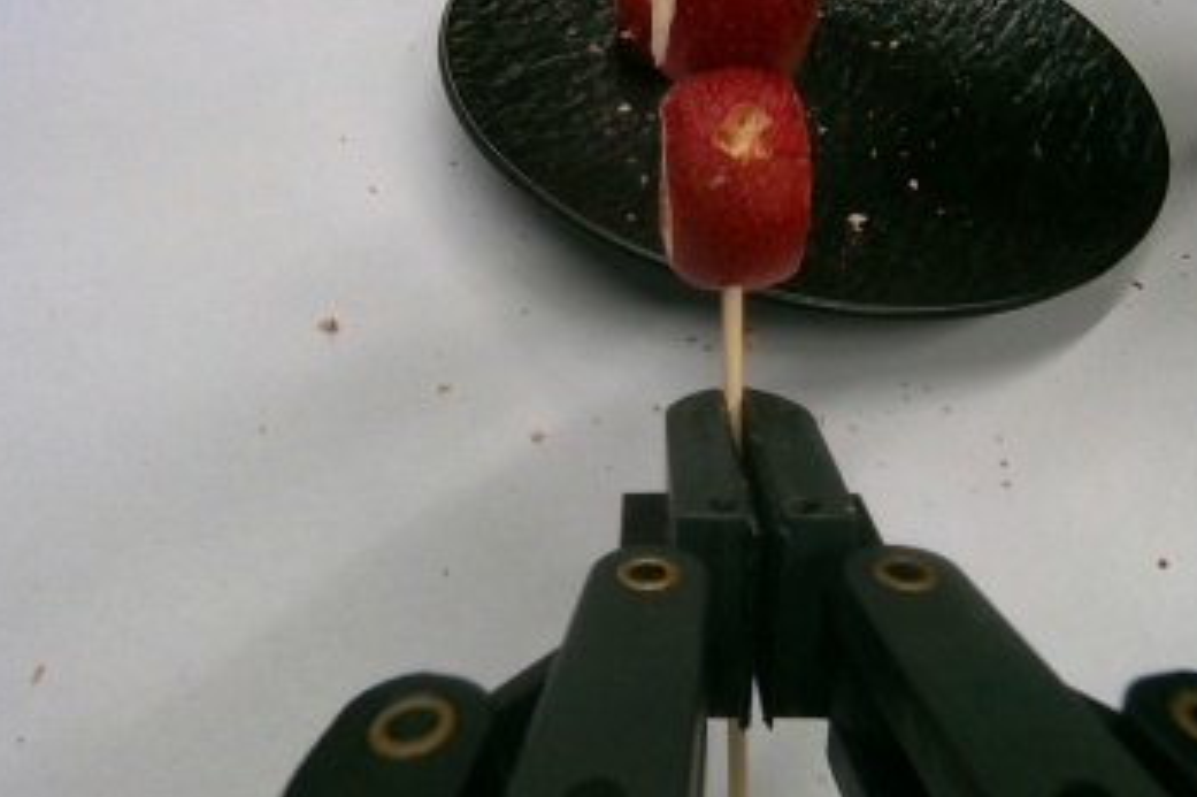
### Estimate the red fruit slice located at 733,125's real width, not how big it looks in the image. Use millimetres. Leave out the unit.
18

